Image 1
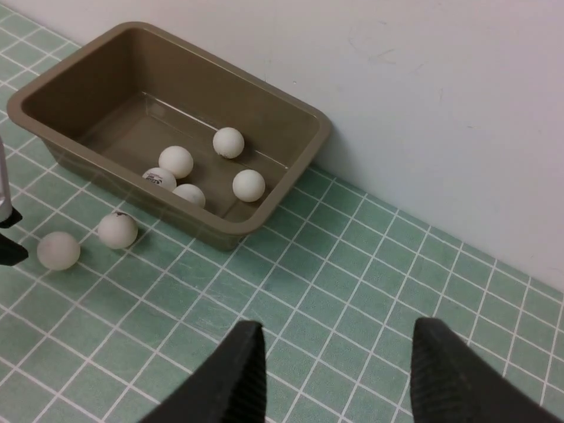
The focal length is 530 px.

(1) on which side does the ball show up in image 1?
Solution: left
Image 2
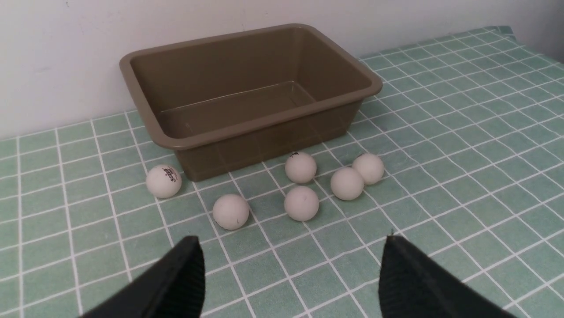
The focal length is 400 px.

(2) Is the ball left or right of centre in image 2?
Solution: left
